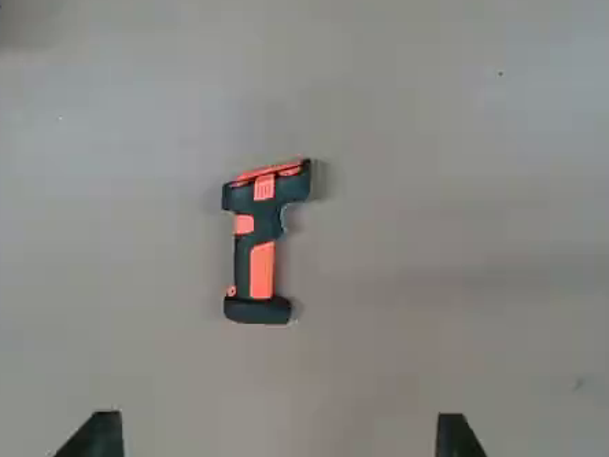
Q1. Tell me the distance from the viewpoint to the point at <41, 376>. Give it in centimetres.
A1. 65.7 centimetres

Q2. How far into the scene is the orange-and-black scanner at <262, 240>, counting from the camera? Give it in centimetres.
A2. 61.0 centimetres

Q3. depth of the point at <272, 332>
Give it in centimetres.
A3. 64.8 centimetres

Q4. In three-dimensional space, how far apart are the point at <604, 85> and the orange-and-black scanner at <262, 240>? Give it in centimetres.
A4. 42.8 centimetres

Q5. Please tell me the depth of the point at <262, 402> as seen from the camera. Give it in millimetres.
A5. 659 millimetres

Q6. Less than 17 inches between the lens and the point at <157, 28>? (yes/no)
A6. no

